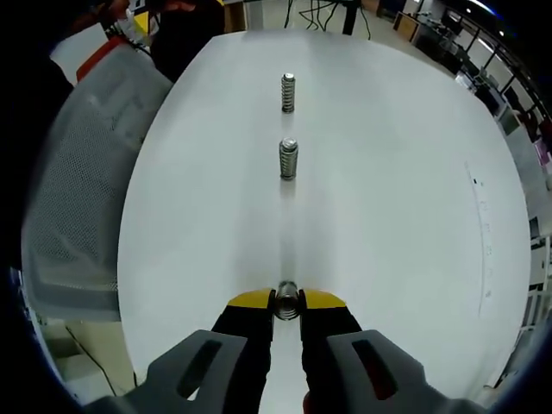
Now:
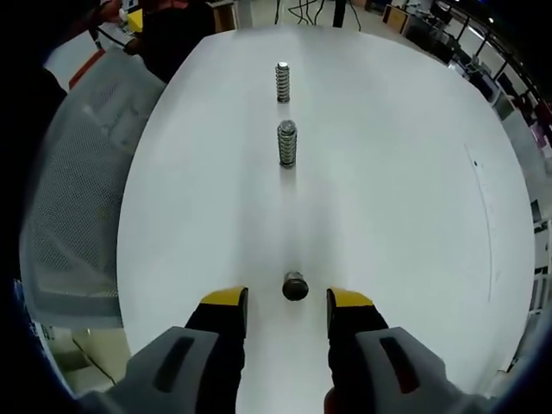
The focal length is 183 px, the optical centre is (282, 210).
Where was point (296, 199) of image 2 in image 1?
[295, 210]
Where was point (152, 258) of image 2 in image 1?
[153, 258]
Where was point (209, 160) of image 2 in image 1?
[212, 167]
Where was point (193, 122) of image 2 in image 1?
[198, 125]
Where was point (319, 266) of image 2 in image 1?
[313, 275]
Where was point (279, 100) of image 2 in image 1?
[284, 110]
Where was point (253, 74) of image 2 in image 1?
[259, 80]
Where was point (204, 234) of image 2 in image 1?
[205, 238]
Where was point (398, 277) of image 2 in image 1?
[389, 289]
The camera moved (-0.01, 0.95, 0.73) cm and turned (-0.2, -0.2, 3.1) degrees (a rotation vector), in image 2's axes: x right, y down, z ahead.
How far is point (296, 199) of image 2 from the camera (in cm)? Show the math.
In image 1: (295, 210)
Lens distortion: small
Corrected for the turn = (295, 210) rotated by (0.2, 0.2, -3.1) degrees = (296, 209)
Shift in y = 209 - 199 = 10 px
Pixels from centre = 209 - 210 = -1 px
Depth = (focal length × move down - pixels from centre × move ahead) / shift = (183 × 0.95 - (-1) × 0.73) / 10 = (173.85 - (-0.73)) / 10 = 174.58 / 10 = 17.5 cm
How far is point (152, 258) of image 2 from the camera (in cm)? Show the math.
In image 1: (153, 258)
Lens distortion: too large to triangulate
Depth ≈ 15.9 cm
